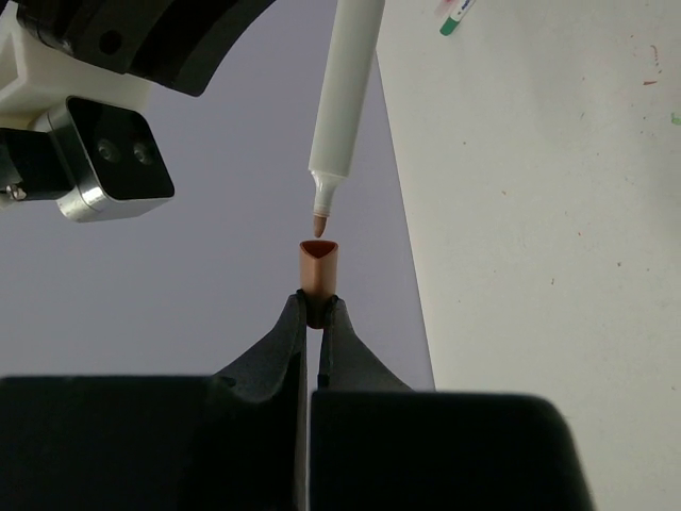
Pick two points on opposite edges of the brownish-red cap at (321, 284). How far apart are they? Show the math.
Physical span ~ 1.2 cm
Endpoints: (300, 284), (335, 284)
Span in pixels = 335 - 300 = 35 px
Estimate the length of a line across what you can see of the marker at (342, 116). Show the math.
Physical span ~ 1.2 cm
Endpoints: (319, 112), (358, 120)
Span in pixels = sqrt((358 - 319)**2 + (120 - 112)**2) = 40 px
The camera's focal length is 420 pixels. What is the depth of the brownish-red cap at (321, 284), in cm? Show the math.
Distance from the camera = focal length * physical span / span in pixels = 420 * 1.2 / 35 = 14.4 cm
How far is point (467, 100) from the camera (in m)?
0.483
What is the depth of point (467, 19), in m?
0.460
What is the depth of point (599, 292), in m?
0.324
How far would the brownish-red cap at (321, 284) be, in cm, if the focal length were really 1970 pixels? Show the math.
Distance from the camera = focal length * physical span / span in pixels = 1970 * 1.2 / 35 = 67.5 cm
